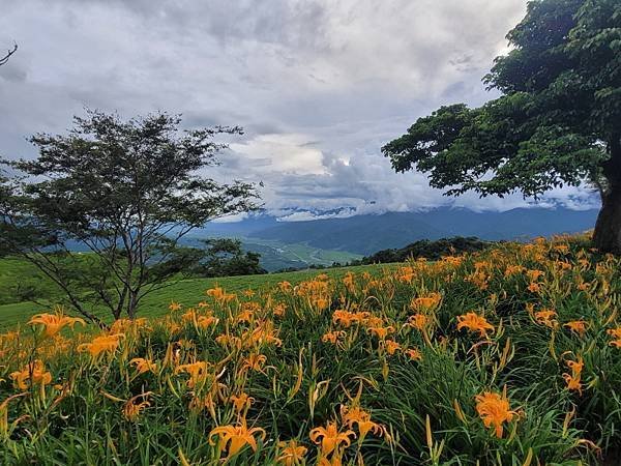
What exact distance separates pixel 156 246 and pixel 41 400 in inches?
404

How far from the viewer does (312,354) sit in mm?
3283

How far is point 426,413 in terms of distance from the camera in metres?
2.33

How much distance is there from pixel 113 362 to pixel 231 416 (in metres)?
1.47

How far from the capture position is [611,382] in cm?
269

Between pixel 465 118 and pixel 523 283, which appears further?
pixel 465 118

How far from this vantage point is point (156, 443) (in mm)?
1815

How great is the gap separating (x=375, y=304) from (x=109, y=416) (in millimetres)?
3223

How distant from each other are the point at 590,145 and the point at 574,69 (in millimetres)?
1618

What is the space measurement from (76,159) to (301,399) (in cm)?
929

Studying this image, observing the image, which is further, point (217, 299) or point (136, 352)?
point (217, 299)

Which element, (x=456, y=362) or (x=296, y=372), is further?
(x=456, y=362)

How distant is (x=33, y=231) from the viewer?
32.5 ft

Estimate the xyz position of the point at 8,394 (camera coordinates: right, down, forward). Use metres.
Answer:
(-2.13, 1.14, 2.72)

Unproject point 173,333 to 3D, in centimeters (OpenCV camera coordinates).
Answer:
(-140, 103, 394)

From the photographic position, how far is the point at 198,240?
42.9 feet

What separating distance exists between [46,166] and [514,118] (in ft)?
37.6

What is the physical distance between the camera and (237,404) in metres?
1.88

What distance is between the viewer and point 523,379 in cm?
296

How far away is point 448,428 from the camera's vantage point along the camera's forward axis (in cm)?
218

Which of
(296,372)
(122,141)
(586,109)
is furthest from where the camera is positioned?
(122,141)

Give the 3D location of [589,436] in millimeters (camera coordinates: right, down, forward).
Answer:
(1822, 1329, 2520)

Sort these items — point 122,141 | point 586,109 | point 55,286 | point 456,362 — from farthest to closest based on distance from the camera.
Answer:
point 55,286 > point 122,141 > point 586,109 > point 456,362
